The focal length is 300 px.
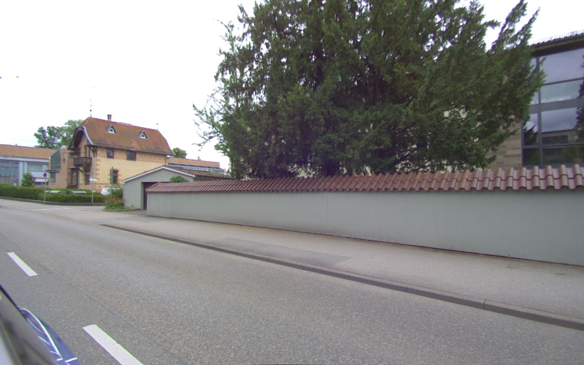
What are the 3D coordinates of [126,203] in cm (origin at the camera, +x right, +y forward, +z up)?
(-1237, 2327, -163)

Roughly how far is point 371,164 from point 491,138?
3.38 m

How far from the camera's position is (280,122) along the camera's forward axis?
37.4 feet

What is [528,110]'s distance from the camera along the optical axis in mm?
8703

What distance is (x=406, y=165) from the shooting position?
1242 cm

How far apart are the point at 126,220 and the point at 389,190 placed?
45.2 ft

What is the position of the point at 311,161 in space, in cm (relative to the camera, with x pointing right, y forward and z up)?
(101, 1263, 81)

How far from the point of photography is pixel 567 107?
14352 millimetres

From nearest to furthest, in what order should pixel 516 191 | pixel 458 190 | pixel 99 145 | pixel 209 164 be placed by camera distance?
1. pixel 516 191
2. pixel 458 190
3. pixel 99 145
4. pixel 209 164

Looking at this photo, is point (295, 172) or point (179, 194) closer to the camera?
point (295, 172)

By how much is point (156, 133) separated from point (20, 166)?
34.7m

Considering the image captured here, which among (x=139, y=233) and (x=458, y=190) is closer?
(x=458, y=190)

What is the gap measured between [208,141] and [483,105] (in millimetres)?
18045

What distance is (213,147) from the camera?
2665cm

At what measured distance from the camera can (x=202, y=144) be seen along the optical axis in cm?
2278

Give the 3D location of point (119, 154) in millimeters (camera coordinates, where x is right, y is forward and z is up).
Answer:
(-24146, 43570, 3800)

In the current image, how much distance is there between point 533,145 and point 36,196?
3995 centimetres

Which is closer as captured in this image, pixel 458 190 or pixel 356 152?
pixel 458 190

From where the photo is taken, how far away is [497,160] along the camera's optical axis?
858 cm

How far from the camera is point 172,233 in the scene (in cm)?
1049

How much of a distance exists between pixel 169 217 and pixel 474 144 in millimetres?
13550

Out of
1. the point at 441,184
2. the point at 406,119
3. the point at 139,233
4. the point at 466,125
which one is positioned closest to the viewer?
the point at 441,184

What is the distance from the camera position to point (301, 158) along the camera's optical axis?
36.1 feet
